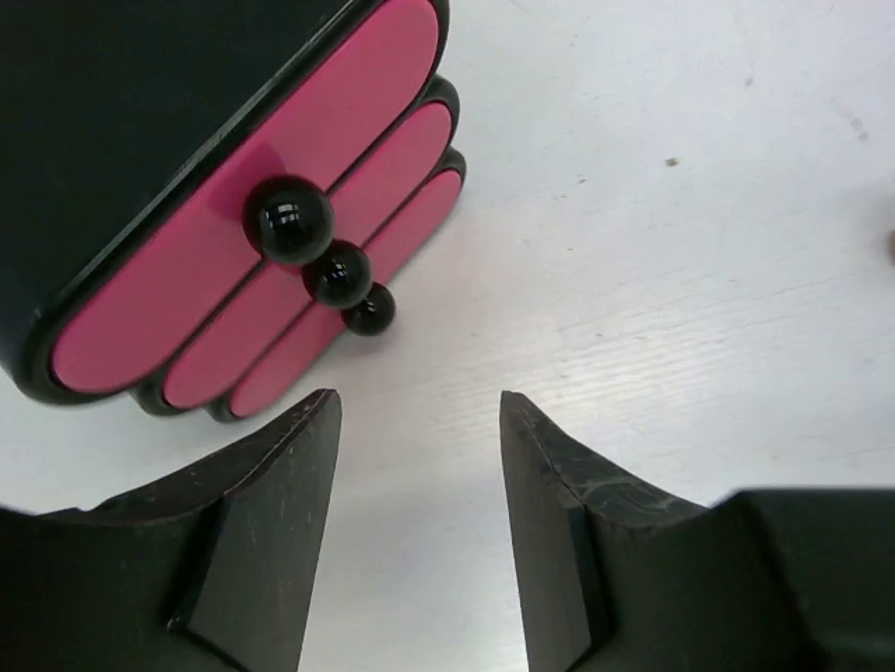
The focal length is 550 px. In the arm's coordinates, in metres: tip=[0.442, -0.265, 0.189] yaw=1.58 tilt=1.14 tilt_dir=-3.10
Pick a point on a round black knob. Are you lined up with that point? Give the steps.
Round black knob: pixel (337, 279)
Spot straight below the gripper: (454, 444)
Error right in the picture: about -0.047 m
Error up in the picture: about 0.068 m
Picture right, in the arm's axes = (cos(yaw), sin(yaw)) = (cos(1.58), sin(1.58)) = (-0.009, 1.000)
Picture up, in the arm's axes = (-sin(yaw), cos(yaw)) = (-1.000, -0.009)
Move = error right * picture right + error up * picture up = -0.047 * (-0.009, 1.000) + 0.068 * (-1.000, -0.009) = (-0.068, -0.048) m
New position = tip + move = (0.442, -0.265) + (-0.068, -0.048) = (0.374, -0.313) m
Distance to move = sqrt((-0.068)^2 + (-0.048)^2) = 0.083 m
Lined up (within 0.02 m)? 0.083 >= 0.02, so no
